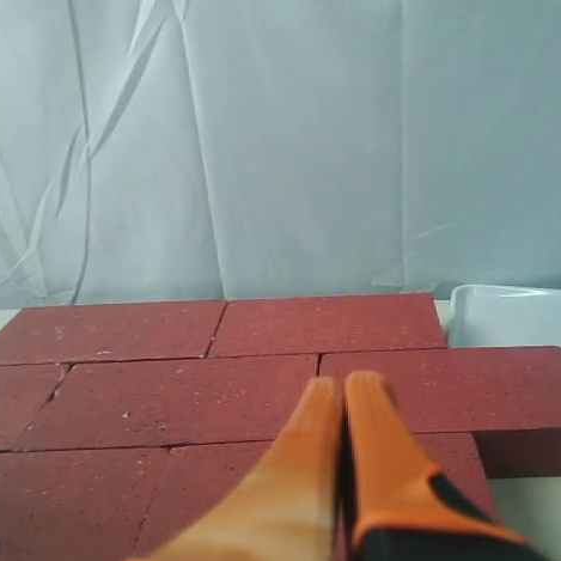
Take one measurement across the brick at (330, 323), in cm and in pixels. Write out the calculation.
Actual size ≈ 23.4 cm
Edge pixels: (219, 329), (438, 319)
Size in the image = √((438 − 219)² + (329 − 319)²) = 219 px
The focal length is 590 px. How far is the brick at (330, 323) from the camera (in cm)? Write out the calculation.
Depth = focal length × actual size ÷ size in the image = 590 × 23.4 ÷ 219 = 63.0 cm
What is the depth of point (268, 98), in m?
0.70
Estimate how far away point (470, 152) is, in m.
0.72
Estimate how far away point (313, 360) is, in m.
0.57
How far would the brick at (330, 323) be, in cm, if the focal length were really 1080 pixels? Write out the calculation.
Depth = focal length × actual size ÷ size in the image = 1080 × 23.4 ÷ 219 = 115.4 cm
